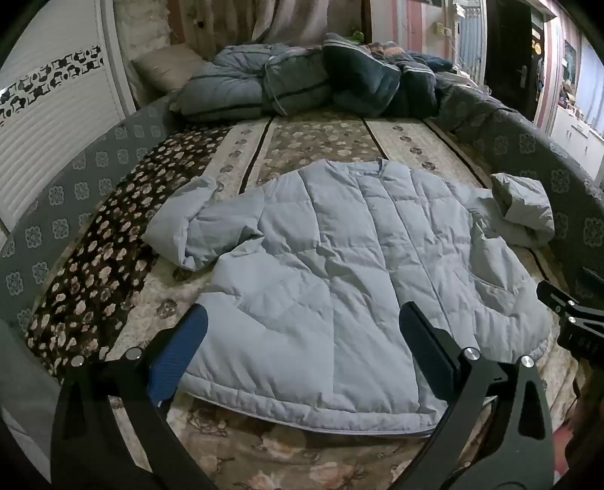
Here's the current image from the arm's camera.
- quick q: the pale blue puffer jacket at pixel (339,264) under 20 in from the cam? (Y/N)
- Y
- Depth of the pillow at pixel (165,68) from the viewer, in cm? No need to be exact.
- approx. 110 cm
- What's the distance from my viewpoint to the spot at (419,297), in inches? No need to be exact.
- approx. 11 in
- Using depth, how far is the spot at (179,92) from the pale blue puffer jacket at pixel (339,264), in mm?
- approx. 1440 mm
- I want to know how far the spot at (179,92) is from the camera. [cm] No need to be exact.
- approx. 107 cm
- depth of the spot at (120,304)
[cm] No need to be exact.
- approx. 38 cm
